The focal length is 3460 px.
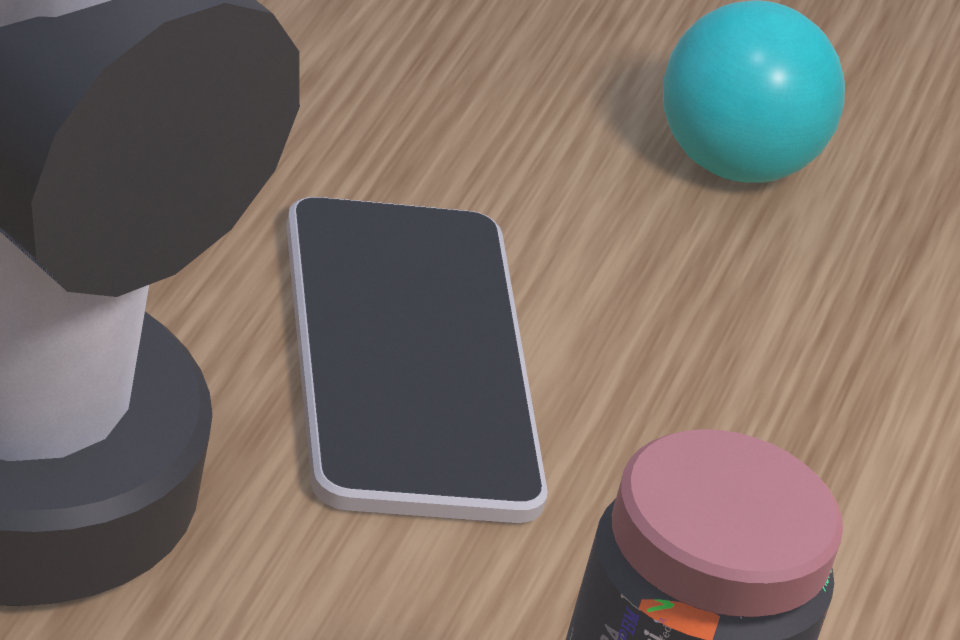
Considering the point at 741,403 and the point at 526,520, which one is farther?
the point at 741,403

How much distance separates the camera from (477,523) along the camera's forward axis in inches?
39.30

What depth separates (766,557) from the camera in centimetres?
83.1

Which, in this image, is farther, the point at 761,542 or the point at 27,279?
the point at 27,279

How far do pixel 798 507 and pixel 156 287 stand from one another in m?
0.278

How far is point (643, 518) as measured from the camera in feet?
2.736

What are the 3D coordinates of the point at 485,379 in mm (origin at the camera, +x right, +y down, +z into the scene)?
(2, 18, 1038)

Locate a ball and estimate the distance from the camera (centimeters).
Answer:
(753,91), 111.9 centimeters

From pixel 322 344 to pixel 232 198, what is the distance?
0.485 feet

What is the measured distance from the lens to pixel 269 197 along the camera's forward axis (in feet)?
3.618

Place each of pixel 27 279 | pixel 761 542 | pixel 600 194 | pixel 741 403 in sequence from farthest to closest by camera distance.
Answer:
pixel 600 194 → pixel 741 403 → pixel 27 279 → pixel 761 542

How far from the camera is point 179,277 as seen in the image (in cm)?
106.2

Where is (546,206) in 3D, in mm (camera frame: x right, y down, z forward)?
(22, -37, 1128)

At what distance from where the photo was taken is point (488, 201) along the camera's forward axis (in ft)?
3.687

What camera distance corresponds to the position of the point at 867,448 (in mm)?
1060

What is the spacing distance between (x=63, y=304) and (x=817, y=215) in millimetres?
339

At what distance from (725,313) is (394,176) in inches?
4.62

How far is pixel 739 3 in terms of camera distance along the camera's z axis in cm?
114.1
